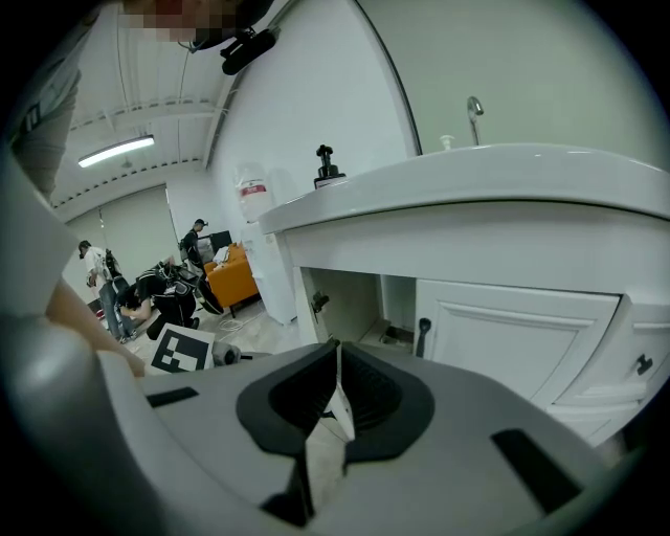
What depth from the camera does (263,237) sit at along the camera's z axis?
3.674 ft

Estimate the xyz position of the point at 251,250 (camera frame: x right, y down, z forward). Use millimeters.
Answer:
(-670, -136, 1151)

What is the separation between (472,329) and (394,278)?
61.2cm

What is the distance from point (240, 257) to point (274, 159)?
1.352 meters

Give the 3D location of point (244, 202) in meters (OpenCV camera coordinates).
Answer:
(-0.718, -0.507, 1.074)

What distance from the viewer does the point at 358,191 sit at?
0.183m

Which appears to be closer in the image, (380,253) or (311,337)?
(380,253)

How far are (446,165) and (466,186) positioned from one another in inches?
1.05

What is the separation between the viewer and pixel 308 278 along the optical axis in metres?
0.413

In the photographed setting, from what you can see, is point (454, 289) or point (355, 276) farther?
point (355, 276)

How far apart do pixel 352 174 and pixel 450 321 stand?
29.91 inches

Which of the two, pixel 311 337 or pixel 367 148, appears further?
pixel 367 148

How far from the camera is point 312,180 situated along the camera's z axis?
2.962 feet

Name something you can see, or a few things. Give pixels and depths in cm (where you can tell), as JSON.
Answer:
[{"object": "faucet", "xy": [473, 116]}, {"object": "orange sofa", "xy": [231, 273], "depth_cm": 150.0}]

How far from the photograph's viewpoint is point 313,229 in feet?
0.987

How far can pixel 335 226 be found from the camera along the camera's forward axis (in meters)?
0.263

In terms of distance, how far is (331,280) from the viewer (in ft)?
1.635

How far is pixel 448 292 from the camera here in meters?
0.180
